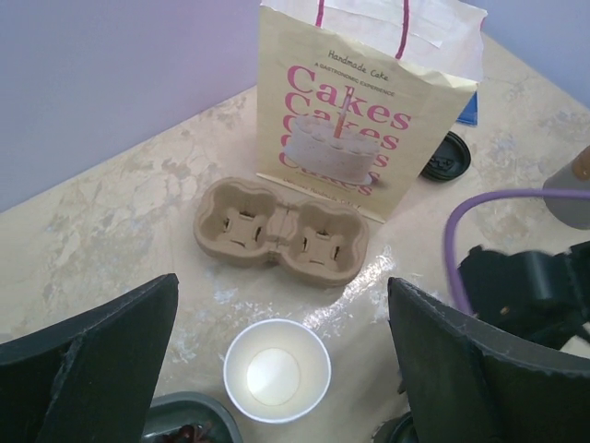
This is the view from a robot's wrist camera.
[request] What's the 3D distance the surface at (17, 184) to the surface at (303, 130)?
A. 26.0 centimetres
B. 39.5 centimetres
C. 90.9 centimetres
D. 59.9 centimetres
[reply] B. 39.5 centimetres
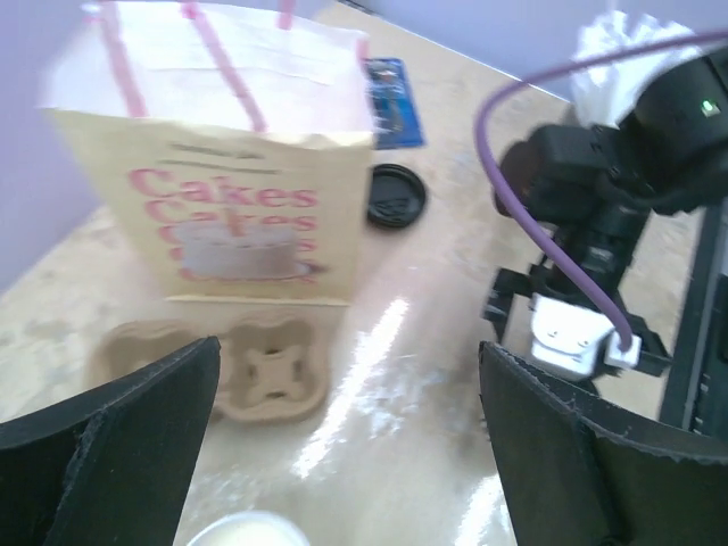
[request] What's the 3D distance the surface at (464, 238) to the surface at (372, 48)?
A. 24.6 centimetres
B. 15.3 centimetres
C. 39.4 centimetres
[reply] C. 39.4 centimetres
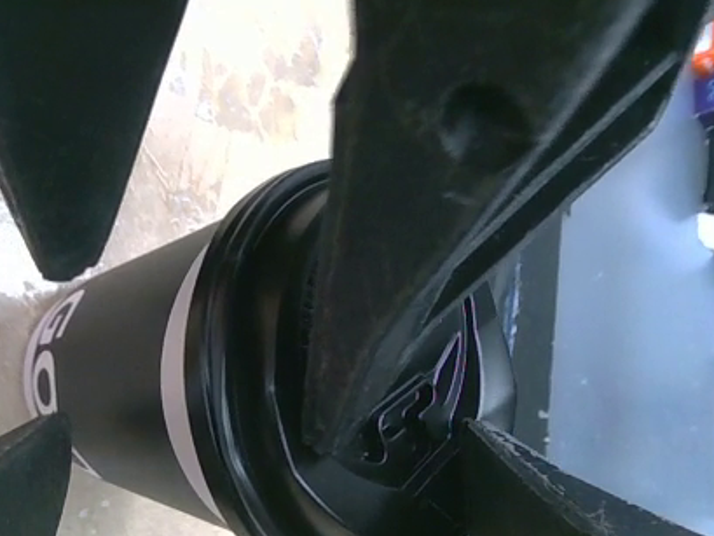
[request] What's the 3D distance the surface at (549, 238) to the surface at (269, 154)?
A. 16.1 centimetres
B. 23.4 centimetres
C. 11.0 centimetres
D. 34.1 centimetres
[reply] B. 23.4 centimetres
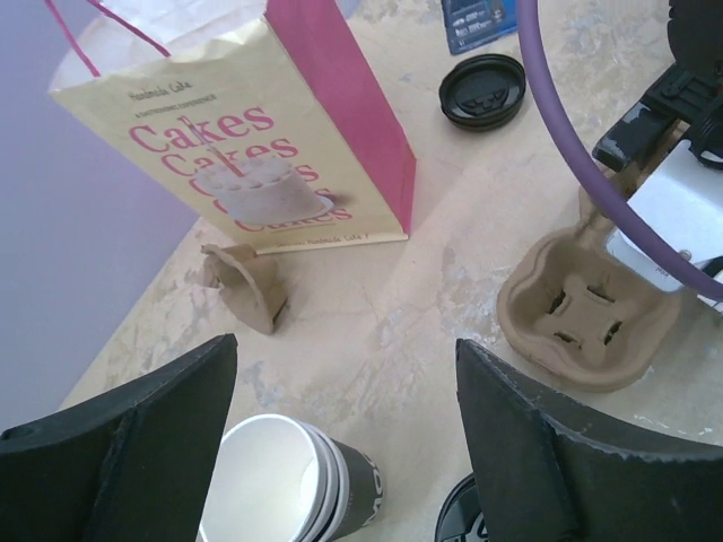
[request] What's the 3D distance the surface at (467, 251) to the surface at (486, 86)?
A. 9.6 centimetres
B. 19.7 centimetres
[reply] B. 19.7 centimetres
